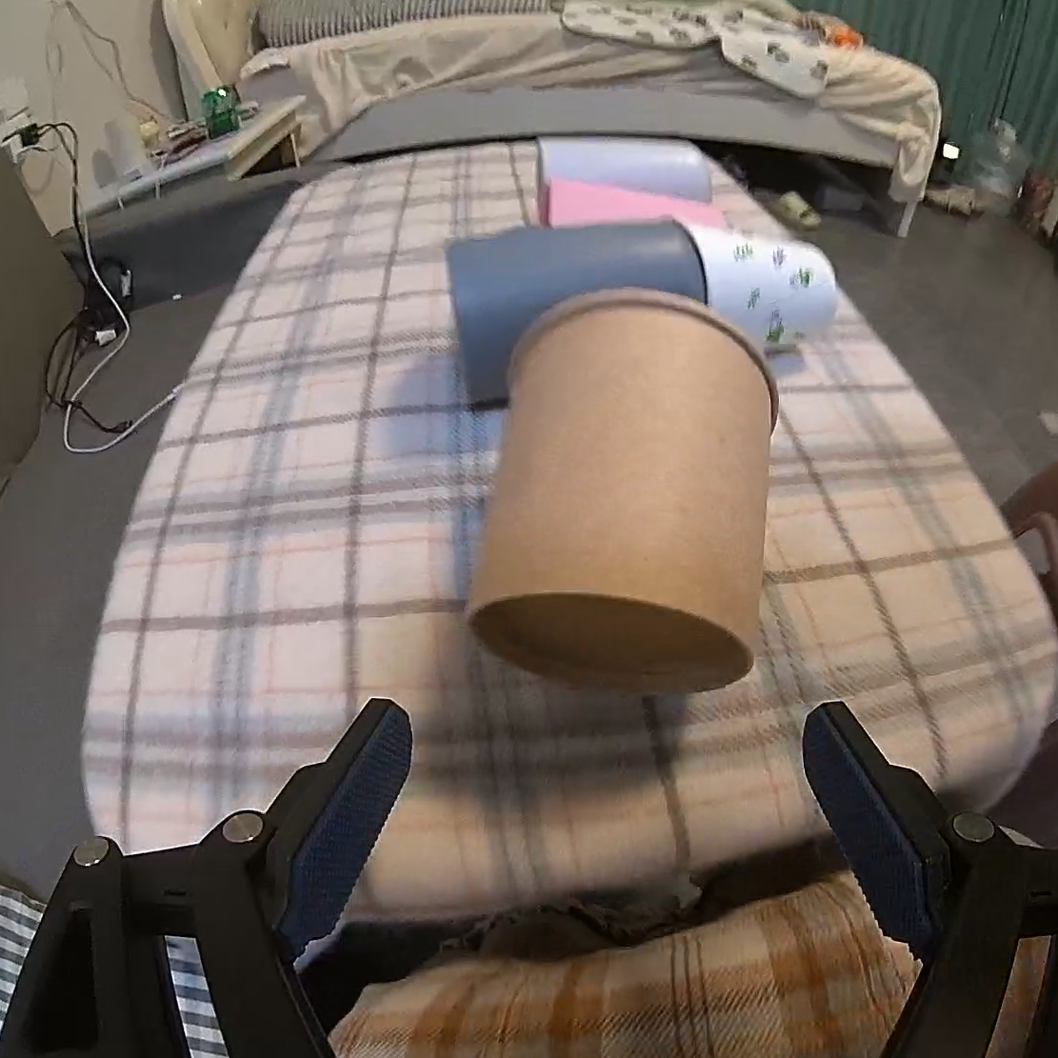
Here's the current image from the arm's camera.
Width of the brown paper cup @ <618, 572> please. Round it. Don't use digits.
Seven centimetres.
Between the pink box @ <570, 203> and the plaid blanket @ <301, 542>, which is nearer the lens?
The plaid blanket.
